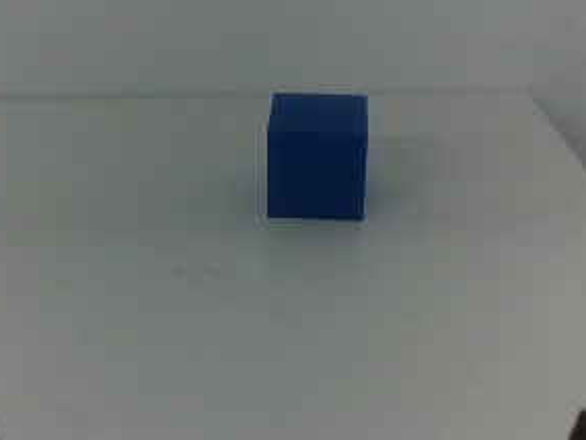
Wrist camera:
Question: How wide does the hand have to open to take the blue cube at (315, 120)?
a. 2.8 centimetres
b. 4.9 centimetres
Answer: b

